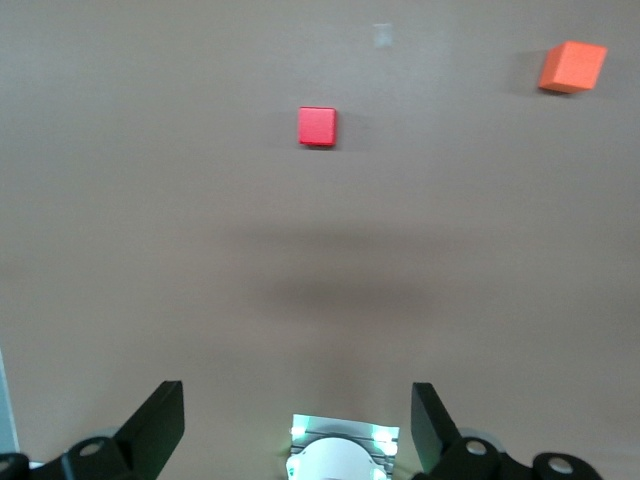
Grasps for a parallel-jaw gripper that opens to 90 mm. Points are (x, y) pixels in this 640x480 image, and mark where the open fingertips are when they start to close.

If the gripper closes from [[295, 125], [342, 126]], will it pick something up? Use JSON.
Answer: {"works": true}

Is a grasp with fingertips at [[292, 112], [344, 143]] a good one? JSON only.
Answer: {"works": true}

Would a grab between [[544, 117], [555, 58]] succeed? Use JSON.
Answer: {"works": false, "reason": "finger_hits_object"}

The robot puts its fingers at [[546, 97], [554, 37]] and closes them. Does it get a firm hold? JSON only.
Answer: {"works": true}

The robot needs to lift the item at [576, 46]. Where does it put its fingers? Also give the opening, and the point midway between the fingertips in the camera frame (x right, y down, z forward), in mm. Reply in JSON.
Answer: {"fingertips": [[535, 55], [601, 72]], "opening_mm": 90, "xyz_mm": [326, -239, 510]}

